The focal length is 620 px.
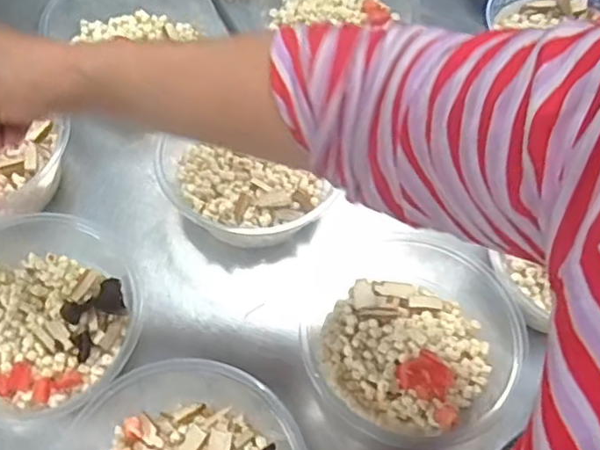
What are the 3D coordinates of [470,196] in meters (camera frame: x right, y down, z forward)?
(0.080, -0.013, 0.300)

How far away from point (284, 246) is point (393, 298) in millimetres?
125

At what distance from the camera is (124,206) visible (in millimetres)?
604

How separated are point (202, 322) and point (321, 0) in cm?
37.1

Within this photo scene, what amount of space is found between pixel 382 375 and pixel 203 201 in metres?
0.219

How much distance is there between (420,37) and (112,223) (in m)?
0.360

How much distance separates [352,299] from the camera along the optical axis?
514 mm

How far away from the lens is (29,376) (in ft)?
1.523

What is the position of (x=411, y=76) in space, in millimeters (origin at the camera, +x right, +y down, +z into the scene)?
(56, -75, 328)

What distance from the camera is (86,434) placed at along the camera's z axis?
49.0cm

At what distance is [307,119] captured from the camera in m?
0.350

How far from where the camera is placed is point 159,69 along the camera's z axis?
0.370 m

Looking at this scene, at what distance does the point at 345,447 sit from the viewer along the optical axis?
1.642ft

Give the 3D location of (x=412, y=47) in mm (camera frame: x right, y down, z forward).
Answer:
(59, -93, 339)

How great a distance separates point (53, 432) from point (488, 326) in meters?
0.376

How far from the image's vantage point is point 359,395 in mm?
469

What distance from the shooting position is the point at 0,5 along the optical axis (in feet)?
2.451
